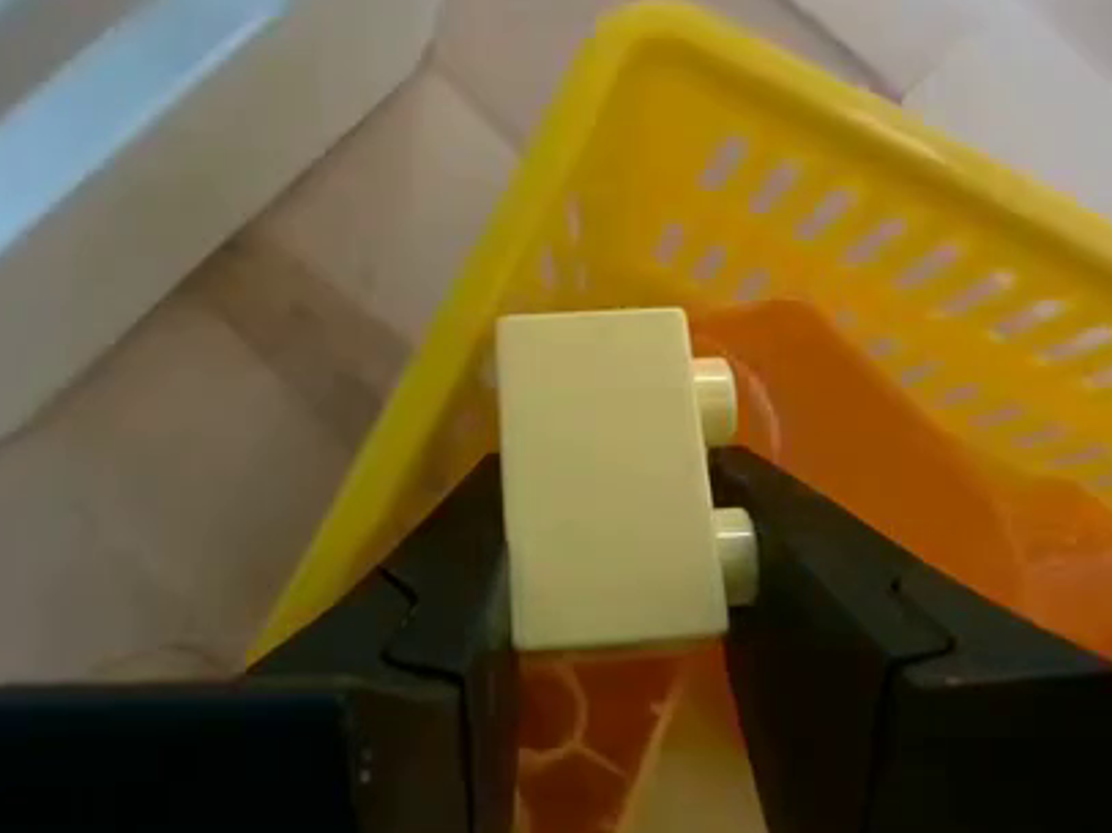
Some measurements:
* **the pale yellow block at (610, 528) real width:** 0.8 inches.
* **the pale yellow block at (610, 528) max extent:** 1.2 inches.
